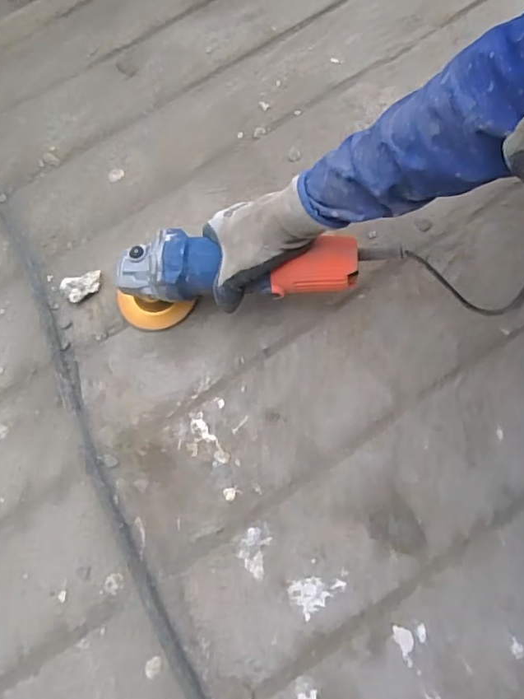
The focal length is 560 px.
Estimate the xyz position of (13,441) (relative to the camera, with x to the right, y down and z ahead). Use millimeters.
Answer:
(-263, 90, 637)

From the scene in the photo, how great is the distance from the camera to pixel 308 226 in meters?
0.477

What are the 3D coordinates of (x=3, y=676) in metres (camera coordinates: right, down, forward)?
(-0.232, 0.286, 0.581)

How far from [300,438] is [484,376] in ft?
0.640

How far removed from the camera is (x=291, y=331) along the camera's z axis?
61.8 centimetres

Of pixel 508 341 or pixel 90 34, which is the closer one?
pixel 508 341

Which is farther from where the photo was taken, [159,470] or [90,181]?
[90,181]

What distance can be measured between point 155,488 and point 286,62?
0.558m

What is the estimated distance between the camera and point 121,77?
2.473ft

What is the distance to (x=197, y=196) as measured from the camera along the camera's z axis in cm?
68.1

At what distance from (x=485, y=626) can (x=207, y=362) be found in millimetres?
349

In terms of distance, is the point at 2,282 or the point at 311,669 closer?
the point at 311,669

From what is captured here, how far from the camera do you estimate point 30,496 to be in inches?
24.38

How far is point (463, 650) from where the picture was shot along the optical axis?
1.710 ft

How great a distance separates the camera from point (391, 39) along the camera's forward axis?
699 millimetres

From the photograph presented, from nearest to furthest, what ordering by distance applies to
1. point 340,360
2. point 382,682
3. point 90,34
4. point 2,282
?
point 382,682, point 340,360, point 2,282, point 90,34

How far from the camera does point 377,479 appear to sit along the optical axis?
0.564m

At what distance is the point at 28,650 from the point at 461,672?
1.271ft

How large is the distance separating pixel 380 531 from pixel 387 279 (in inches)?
9.93

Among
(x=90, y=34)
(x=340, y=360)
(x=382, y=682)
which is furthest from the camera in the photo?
(x=90, y=34)

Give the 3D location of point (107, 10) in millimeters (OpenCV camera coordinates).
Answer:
(-234, -517, 789)

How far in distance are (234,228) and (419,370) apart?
0.242 meters

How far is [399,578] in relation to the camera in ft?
1.772
